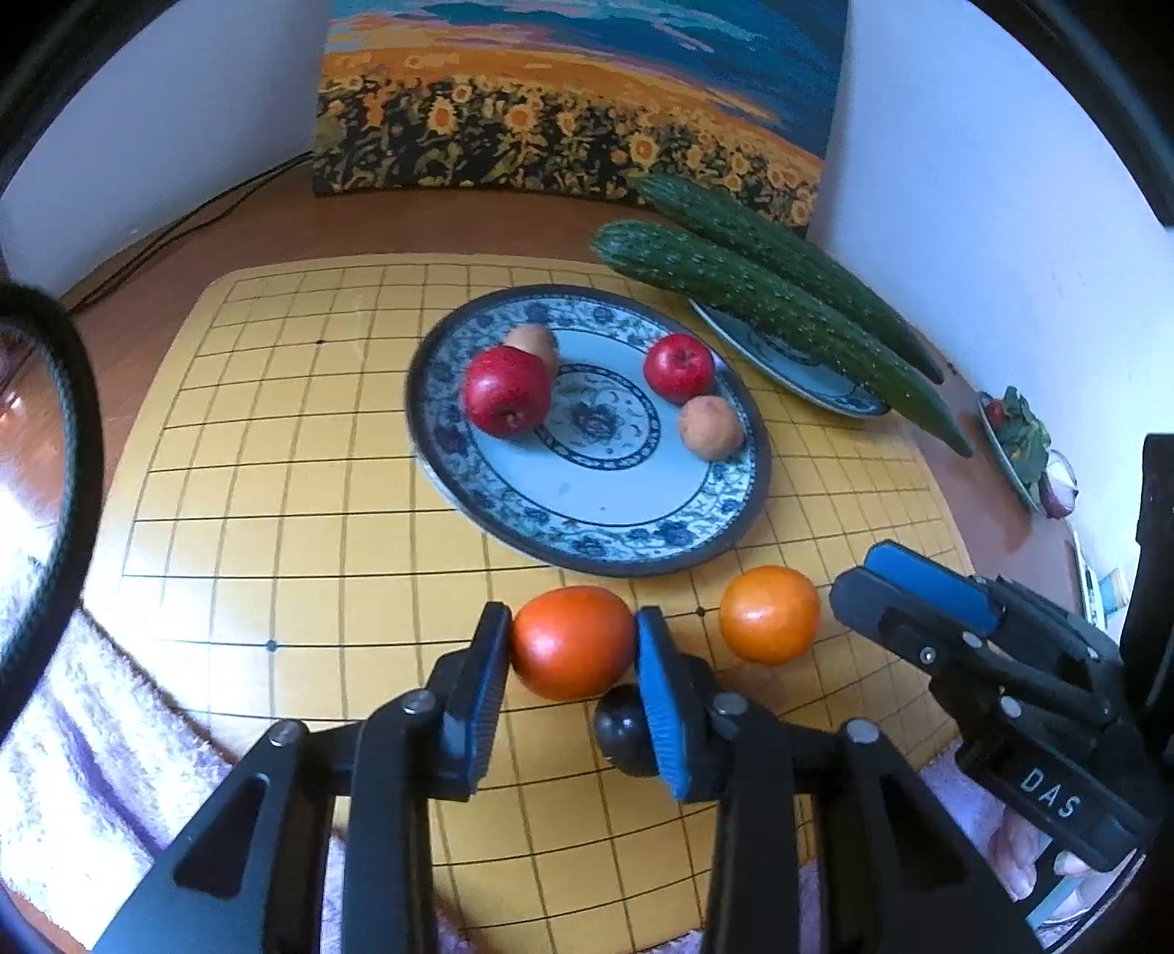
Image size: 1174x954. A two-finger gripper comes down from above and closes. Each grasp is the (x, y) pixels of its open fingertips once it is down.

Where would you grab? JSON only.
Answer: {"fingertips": [[717, 556], [783, 697]]}

